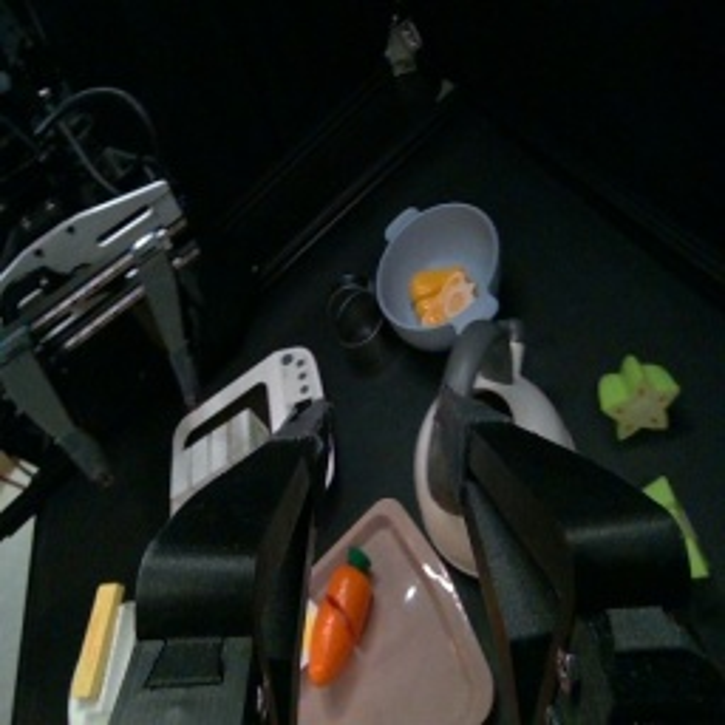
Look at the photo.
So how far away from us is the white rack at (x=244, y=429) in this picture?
Estimated at 405 millimetres.
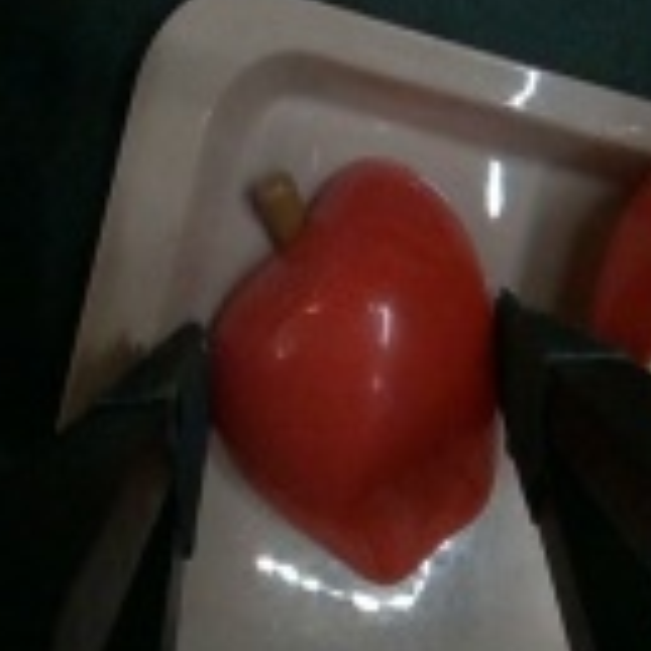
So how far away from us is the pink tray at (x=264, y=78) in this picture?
Estimated at 123 millimetres.
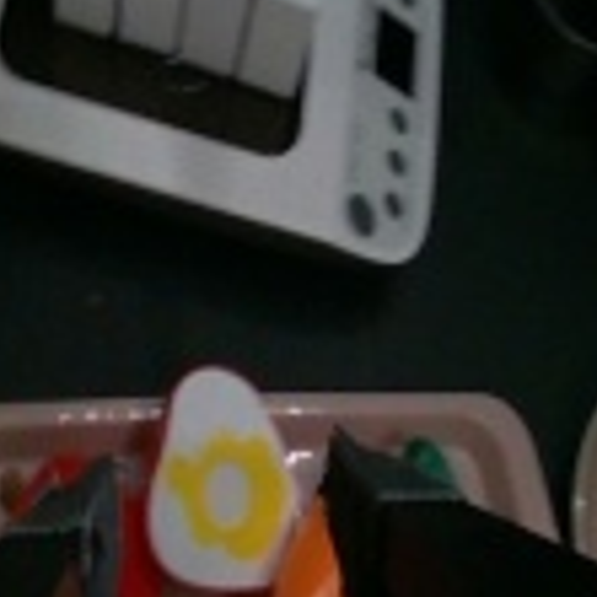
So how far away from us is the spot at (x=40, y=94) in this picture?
Estimated at 288 millimetres.
